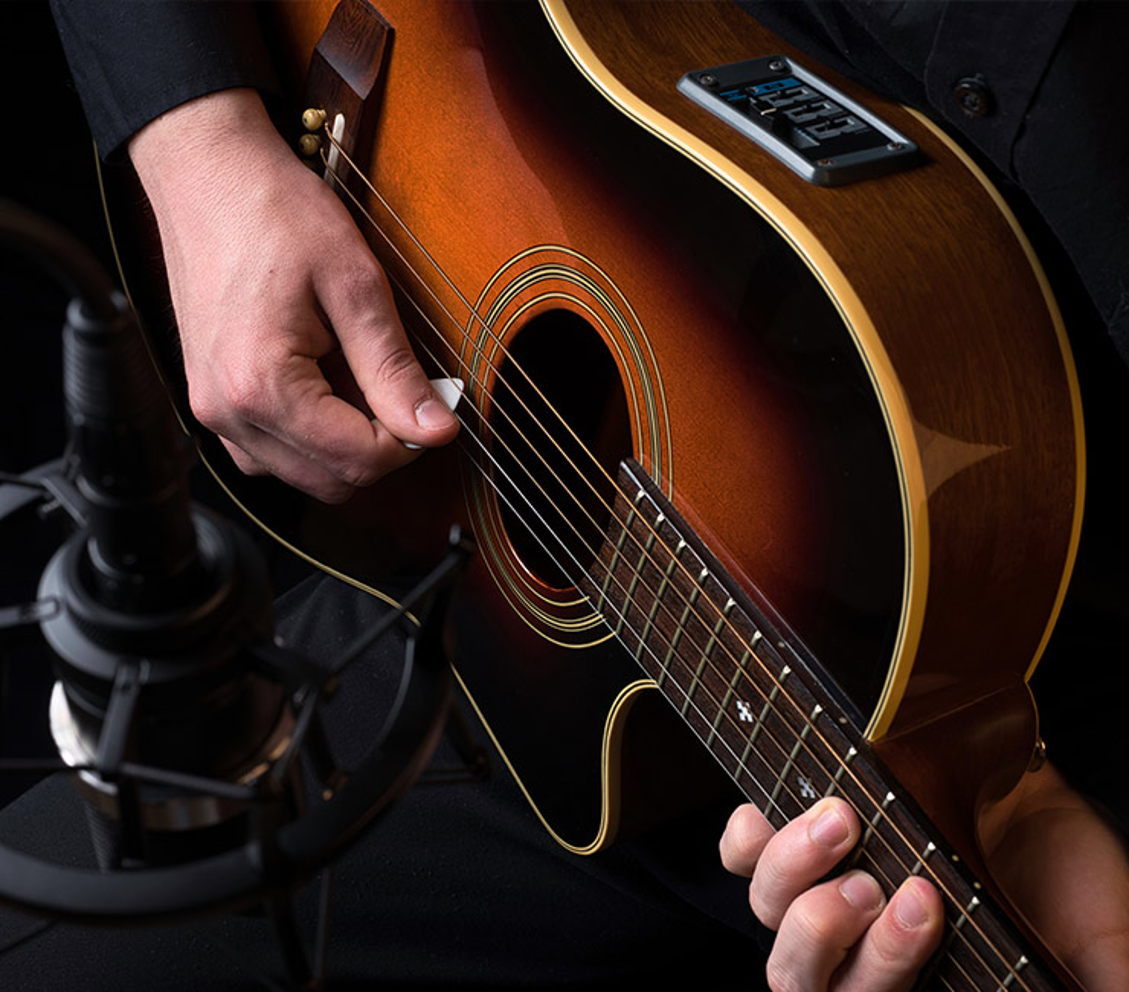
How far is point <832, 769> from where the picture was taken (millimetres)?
609 mm
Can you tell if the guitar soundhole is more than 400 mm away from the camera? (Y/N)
Y
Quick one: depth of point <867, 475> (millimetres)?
591 mm
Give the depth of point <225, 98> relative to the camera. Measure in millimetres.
773 mm
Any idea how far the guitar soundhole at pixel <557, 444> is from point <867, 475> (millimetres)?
148 mm
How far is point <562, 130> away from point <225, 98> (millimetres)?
167 mm
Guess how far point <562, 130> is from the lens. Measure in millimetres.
685 mm
